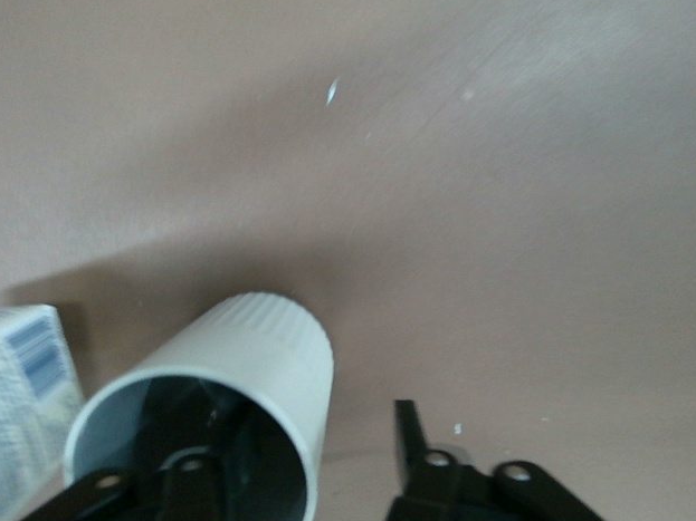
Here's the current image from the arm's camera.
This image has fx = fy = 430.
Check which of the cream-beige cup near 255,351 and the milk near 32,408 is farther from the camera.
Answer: the milk
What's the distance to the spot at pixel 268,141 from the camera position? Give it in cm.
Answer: 20.7 cm
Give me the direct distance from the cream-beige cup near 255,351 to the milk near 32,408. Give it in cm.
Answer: 11.8 cm
